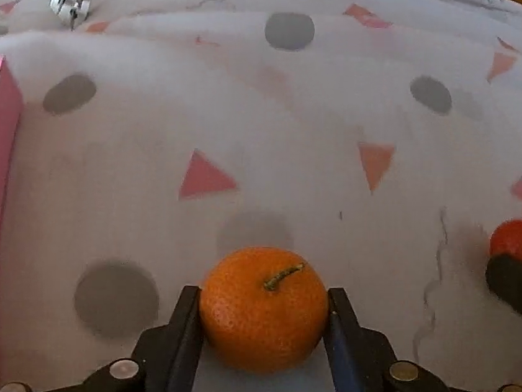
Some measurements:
Query: Planning a pinch grasp on the orange near column 263, row 302: how wide is it?
Result: about 35 mm
